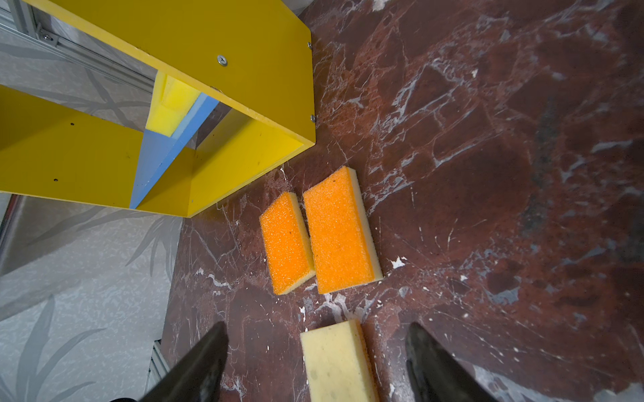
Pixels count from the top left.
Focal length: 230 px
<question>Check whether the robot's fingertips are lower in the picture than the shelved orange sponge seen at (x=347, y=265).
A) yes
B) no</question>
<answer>A)</answer>
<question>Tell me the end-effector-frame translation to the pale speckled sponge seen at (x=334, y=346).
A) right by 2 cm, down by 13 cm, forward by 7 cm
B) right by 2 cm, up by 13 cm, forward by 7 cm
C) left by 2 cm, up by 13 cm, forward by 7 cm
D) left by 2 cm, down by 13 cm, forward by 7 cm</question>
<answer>A)</answer>
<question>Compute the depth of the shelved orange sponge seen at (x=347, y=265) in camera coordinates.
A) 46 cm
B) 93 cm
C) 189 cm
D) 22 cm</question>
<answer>D)</answer>
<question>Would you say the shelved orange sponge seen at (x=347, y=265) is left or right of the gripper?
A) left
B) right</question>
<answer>B)</answer>
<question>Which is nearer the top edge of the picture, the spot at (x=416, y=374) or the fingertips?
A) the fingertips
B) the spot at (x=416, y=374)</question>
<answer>A)</answer>
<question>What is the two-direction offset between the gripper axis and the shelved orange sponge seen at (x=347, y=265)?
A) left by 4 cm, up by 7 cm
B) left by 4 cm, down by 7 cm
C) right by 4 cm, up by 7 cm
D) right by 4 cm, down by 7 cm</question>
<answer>D)</answer>
